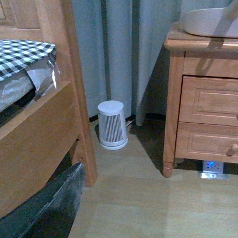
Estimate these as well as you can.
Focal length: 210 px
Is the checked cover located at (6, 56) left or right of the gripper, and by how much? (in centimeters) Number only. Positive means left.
27
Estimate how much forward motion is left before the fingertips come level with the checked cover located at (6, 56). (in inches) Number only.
12
